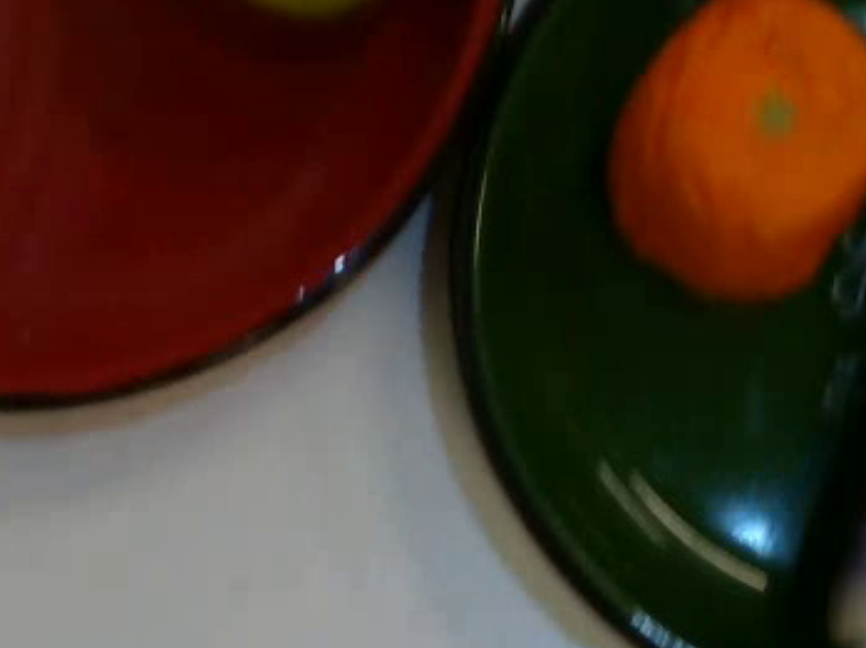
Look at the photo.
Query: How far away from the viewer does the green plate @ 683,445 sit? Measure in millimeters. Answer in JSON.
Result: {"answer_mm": 379}
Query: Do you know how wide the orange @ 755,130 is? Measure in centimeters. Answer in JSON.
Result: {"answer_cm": 5.9}
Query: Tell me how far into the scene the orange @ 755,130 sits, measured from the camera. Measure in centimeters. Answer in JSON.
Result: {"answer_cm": 33.9}
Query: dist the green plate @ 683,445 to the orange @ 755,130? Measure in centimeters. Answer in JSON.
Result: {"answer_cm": 7.9}
